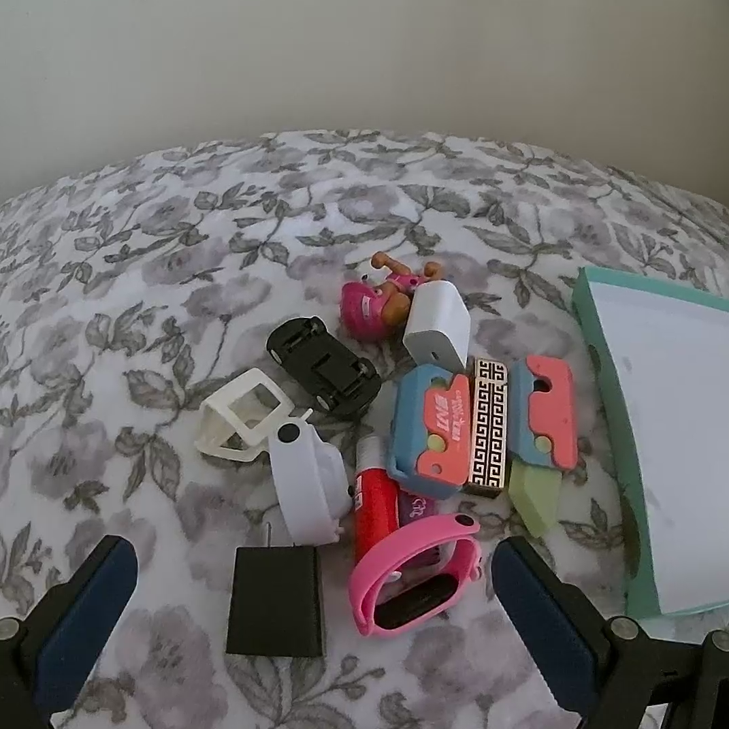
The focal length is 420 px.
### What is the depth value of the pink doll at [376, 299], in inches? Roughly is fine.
9 in

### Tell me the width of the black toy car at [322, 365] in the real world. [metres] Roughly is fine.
0.03 m

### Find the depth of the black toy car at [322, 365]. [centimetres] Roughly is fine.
22 cm

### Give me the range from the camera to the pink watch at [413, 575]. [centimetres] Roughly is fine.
19 cm

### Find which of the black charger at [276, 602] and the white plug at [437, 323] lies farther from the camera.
the white plug

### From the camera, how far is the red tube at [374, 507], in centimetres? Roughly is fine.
18 cm

